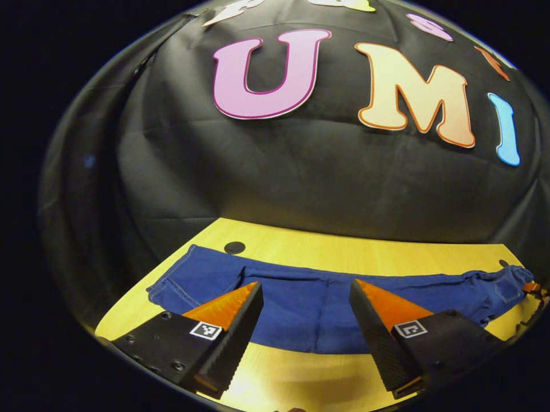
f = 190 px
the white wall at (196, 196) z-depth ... Not in frame.
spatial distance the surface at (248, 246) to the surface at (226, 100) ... 16.5 inches.
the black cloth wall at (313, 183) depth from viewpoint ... 16.4 inches.
